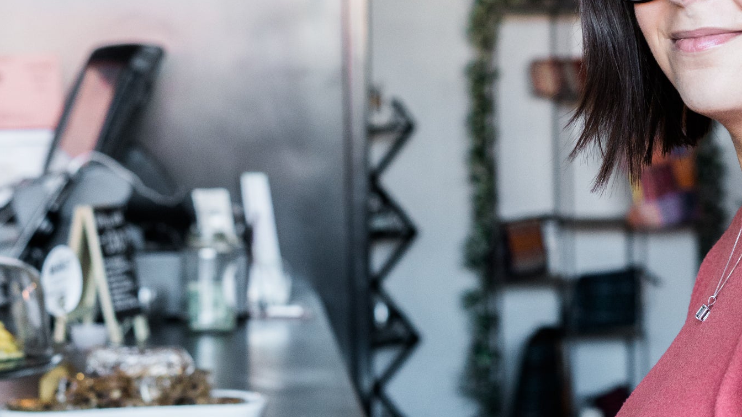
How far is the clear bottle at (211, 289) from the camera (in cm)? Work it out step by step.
Edge pixels: (212, 236), (210, 332)
True size ≈ 16.0 cm
Apparent size = √((212 − 210)² + (332 − 236)²) = 96 px
Focal length ≈ 1580 px
Depth = focal length × true size ÷ apparent size = 1580 × 16.0 ÷ 96 = 263.3 cm
